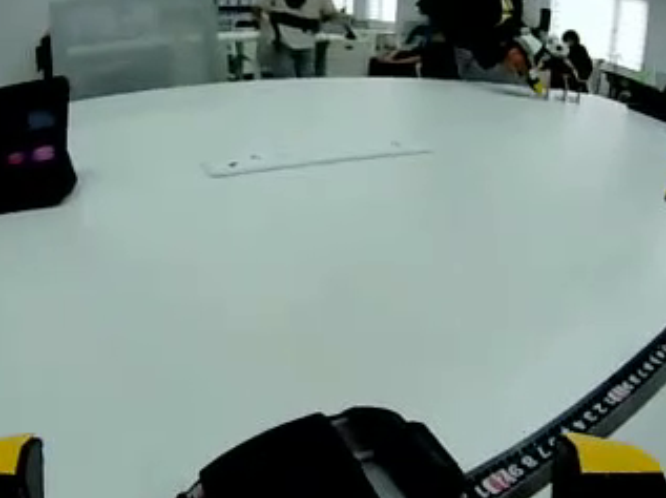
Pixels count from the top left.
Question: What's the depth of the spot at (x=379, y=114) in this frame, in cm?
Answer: Somewhere near 79.0 cm.

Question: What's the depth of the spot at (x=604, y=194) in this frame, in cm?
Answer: Somewhere near 52.6 cm.

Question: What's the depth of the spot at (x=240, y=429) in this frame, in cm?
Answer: Somewhere near 19.8 cm.

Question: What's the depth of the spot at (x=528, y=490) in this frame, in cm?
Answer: Somewhere near 16.6 cm.

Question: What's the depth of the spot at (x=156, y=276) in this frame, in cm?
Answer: Somewhere near 30.2 cm.

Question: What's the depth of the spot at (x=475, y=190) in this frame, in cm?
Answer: Somewhere near 49.0 cm.

